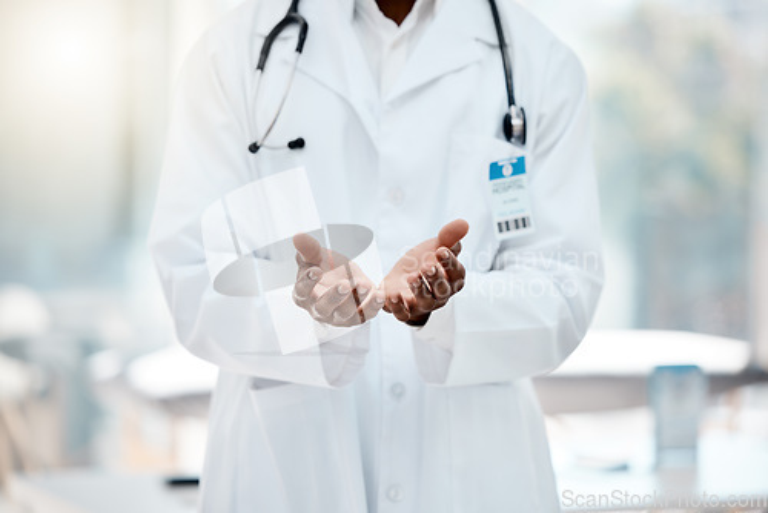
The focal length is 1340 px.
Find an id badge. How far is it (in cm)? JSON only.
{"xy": [510, 198], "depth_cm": 150.1}
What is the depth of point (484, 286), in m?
1.479
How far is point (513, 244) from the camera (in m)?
1.533
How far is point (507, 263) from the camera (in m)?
1.518
